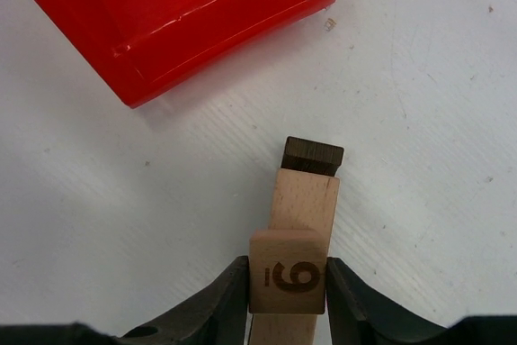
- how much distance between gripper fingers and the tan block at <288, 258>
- 14 mm
